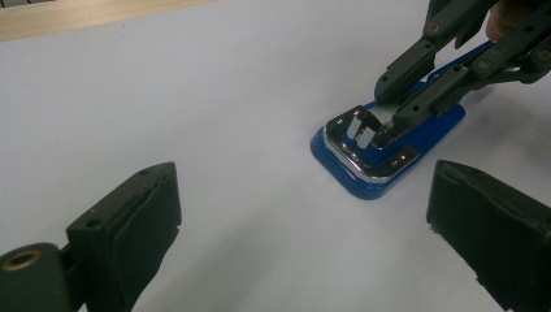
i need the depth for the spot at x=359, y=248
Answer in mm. 153 mm
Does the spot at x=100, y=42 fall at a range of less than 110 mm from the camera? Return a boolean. false
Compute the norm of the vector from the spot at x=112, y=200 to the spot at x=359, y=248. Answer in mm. 126 mm
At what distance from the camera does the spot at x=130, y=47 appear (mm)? 230 mm
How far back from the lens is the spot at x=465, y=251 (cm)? 7.6 cm
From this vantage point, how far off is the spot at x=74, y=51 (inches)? 8.6 in
